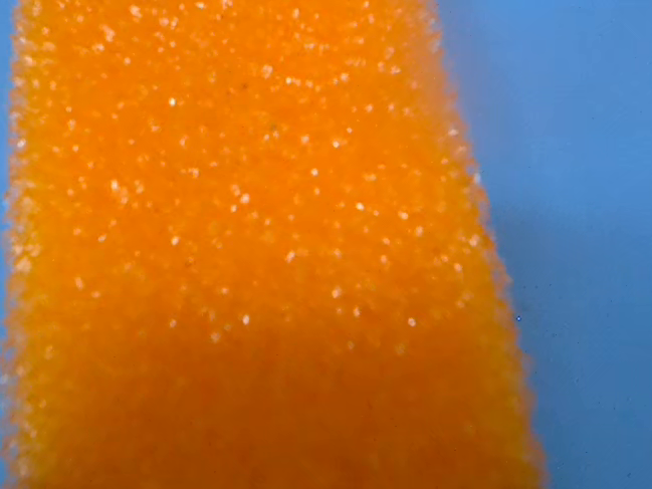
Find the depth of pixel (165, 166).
10 centimetres
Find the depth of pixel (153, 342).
9 centimetres
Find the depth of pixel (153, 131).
10 centimetres
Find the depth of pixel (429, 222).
10 centimetres
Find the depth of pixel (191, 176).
10 centimetres
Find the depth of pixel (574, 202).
12 centimetres
